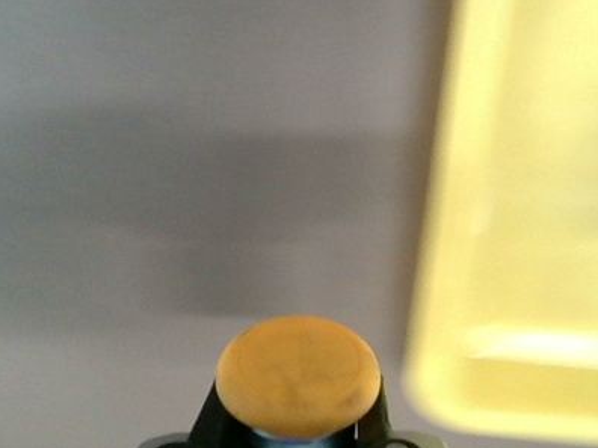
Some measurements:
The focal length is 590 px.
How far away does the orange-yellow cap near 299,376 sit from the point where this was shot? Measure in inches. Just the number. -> 5.2
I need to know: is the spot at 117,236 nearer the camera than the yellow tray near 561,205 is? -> Nope
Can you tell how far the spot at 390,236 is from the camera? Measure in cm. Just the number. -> 25.2
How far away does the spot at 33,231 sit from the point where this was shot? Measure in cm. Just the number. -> 28.1
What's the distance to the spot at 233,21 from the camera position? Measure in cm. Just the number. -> 20.9
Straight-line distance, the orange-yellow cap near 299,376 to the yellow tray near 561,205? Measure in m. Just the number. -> 0.152
